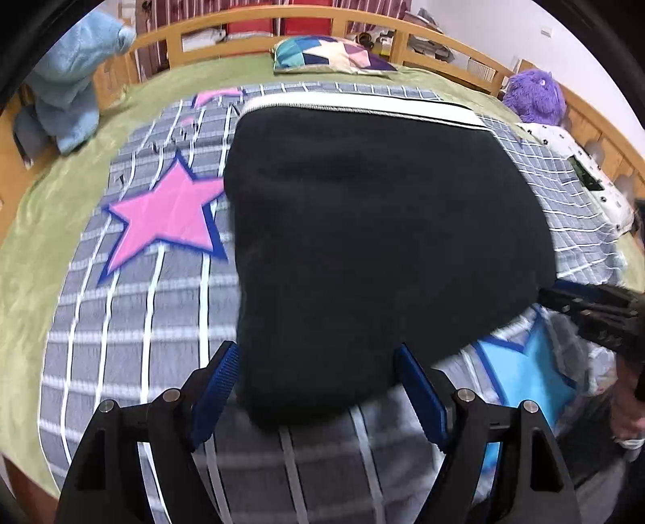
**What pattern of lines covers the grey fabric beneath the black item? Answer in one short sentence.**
It has a checked pattern of white lines.

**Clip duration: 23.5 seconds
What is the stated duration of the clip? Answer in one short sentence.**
The clip lasts 23.5 seconds.

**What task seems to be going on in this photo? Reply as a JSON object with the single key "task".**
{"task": "folding or handling a black cloth item"}

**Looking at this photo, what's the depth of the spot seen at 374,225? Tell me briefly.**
Close to 14.3cm.

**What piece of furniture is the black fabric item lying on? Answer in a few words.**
A bed with wooden rails

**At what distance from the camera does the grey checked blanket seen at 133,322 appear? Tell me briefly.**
Approximately 13.7cm.

